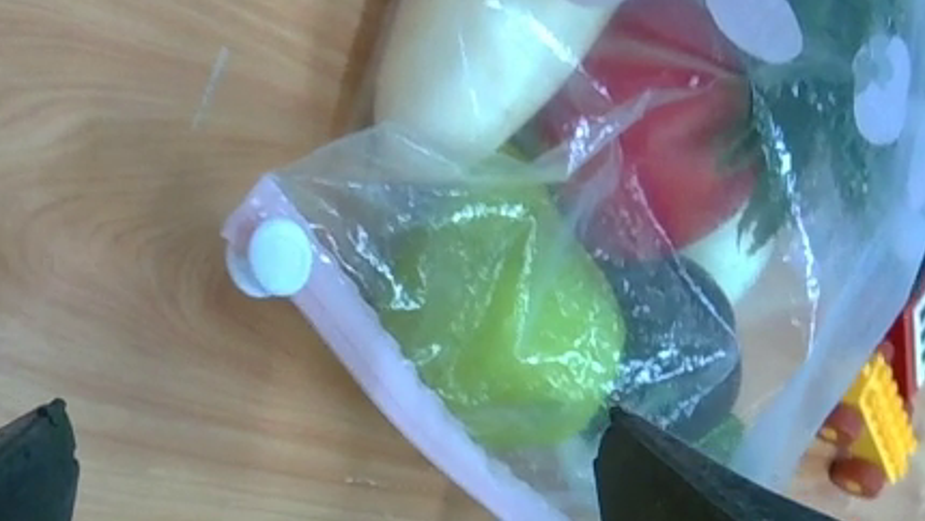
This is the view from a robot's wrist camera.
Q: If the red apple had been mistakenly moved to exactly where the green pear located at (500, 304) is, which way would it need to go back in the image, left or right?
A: Right
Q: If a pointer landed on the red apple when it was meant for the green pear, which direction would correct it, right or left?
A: Left
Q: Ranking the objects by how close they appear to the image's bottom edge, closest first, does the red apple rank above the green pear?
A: No
